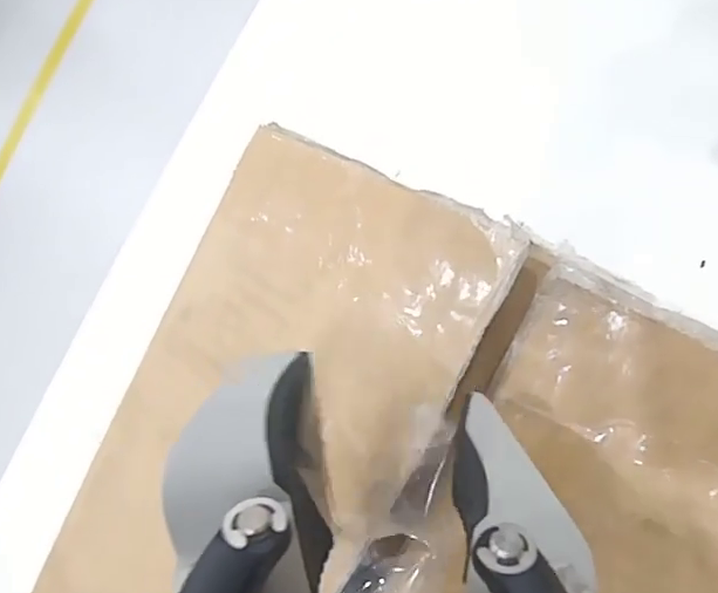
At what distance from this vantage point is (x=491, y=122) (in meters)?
0.362

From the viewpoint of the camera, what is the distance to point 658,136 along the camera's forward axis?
12.06 inches

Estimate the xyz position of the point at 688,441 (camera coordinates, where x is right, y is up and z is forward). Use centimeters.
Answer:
(7.2, -3.0, 11.4)

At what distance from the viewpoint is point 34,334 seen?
1.670 m

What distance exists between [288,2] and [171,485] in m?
0.467

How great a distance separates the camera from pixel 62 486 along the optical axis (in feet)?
1.567

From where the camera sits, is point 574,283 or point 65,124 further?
point 65,124

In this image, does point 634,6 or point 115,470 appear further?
point 634,6

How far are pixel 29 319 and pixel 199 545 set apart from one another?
187.4cm

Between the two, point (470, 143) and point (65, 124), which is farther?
point (65, 124)

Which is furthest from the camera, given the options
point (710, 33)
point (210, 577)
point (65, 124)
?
point (65, 124)

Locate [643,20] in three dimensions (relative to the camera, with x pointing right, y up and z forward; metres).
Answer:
(0.158, 0.153, 0.330)

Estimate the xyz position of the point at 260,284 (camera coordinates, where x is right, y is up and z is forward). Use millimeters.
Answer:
(-33, 4, 193)

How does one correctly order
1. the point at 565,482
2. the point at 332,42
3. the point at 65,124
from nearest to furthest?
the point at 565,482 → the point at 332,42 → the point at 65,124

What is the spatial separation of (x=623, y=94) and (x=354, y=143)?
0.568ft

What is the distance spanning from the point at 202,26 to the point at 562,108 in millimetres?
1527

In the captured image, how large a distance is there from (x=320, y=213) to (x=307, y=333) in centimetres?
3.9

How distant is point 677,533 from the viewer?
0.361ft

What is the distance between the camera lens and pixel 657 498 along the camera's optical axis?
0.114 m

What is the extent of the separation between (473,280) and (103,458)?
0.157 metres

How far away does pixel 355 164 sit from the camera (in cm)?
18.6

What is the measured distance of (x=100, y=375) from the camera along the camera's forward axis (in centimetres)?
48.9

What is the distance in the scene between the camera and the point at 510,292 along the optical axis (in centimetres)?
14.3
